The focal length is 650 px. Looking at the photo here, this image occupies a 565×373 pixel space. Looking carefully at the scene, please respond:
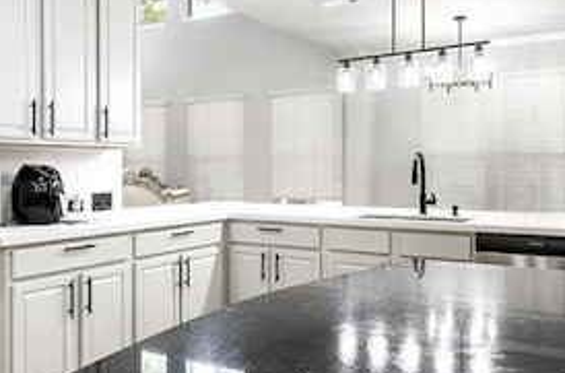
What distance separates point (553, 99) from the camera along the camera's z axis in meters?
6.70

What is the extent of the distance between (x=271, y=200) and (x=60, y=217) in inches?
176

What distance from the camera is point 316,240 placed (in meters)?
3.90

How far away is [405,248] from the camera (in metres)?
3.63

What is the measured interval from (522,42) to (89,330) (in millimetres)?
5537

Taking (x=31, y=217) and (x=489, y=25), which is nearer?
(x=31, y=217)

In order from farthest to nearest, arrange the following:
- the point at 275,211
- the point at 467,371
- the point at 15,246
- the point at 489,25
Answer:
the point at 489,25, the point at 275,211, the point at 15,246, the point at 467,371

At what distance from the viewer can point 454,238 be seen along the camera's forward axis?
3.47 metres

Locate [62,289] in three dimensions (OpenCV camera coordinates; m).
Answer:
(-1.03, 0.48, 3.04)

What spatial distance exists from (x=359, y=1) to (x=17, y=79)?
3121mm

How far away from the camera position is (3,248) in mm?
2787

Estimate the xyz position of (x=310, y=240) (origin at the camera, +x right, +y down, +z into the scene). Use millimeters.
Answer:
(164, 319, 3922)

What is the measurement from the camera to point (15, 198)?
335 centimetres

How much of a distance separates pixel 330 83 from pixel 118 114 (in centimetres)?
403

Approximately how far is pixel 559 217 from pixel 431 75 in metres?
1.09

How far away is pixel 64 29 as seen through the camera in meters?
3.41

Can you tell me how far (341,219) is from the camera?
381 centimetres

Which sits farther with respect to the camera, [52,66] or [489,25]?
[489,25]

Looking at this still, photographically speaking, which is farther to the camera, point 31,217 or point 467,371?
point 31,217

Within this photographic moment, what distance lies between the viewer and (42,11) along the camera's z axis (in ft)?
10.8

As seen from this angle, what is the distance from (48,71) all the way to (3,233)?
0.94m

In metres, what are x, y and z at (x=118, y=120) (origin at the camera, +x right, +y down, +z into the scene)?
(-0.97, -0.39, 3.79)

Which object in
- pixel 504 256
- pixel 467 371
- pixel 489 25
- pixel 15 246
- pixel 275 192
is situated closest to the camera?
pixel 467 371
